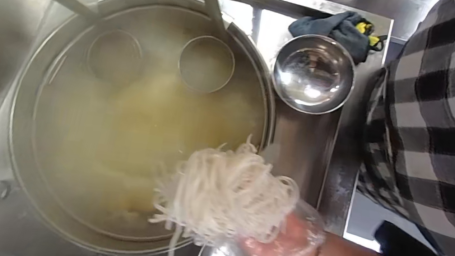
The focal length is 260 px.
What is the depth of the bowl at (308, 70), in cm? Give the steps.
Opposite edges: (272, 74), (355, 74)
True span ≈ 15.9 cm
Apparent span = 355 - 272 = 83 px
Depth = focal length × true span / apparent span = 260 × 15.9 / 83 = 49.8 cm
